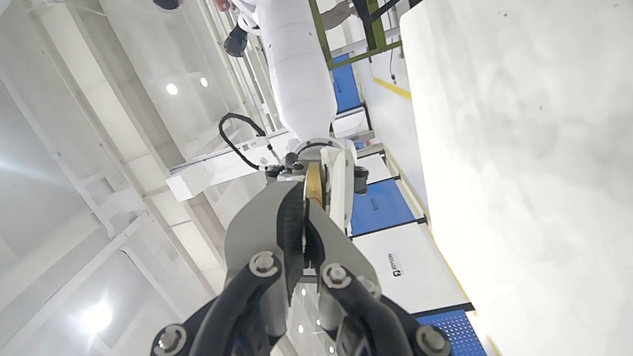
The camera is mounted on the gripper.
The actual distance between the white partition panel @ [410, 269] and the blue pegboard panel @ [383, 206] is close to 138.7 cm.
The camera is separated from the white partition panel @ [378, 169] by 524.5 cm.
